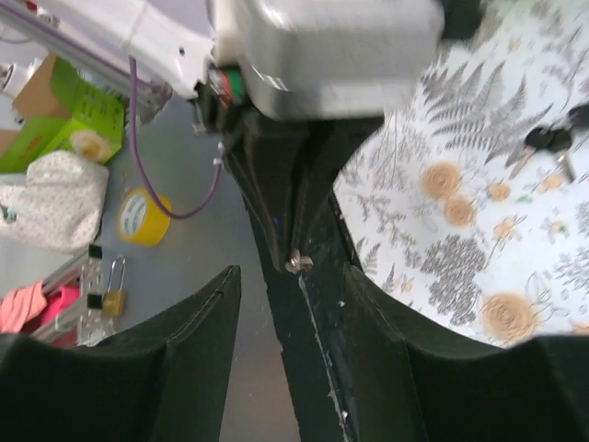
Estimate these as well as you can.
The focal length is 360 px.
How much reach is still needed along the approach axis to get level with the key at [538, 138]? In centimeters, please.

19.3 cm from the fingertips.

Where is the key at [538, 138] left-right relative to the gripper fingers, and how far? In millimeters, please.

Roughly 226 mm right for the key at [538, 138].

